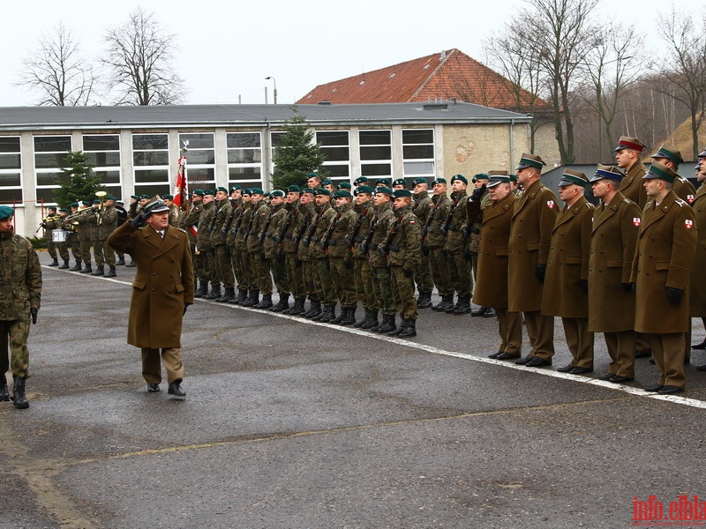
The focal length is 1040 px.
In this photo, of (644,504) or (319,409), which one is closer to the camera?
(644,504)

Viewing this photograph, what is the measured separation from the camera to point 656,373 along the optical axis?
1019 cm

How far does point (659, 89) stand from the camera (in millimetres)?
50176

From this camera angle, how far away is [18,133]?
4483 centimetres

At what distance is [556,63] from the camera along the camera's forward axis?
50.0m

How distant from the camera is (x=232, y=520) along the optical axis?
5879mm

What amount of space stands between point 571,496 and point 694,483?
0.80 meters

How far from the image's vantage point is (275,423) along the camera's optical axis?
8364mm

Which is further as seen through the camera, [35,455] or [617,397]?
[617,397]

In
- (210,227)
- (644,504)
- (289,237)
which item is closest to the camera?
(644,504)

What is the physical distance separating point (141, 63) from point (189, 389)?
5987cm

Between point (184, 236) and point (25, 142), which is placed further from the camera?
point (25, 142)

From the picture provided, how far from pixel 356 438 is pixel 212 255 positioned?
12.5m

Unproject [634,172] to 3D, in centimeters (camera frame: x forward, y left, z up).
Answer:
(1070, -290, 95)

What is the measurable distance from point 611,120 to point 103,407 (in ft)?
147

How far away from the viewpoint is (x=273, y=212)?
57.6ft

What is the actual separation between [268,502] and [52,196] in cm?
4107

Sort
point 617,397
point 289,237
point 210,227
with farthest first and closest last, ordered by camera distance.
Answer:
point 210,227 → point 289,237 → point 617,397

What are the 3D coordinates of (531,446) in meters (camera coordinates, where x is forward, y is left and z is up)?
(7.34, -1.26, -1.29)

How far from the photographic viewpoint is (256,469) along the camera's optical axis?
6961 mm

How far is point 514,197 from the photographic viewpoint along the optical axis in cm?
1174

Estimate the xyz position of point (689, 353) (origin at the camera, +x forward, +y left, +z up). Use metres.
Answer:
(10.76, -3.49, -0.93)

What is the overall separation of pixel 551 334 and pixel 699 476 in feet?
14.7
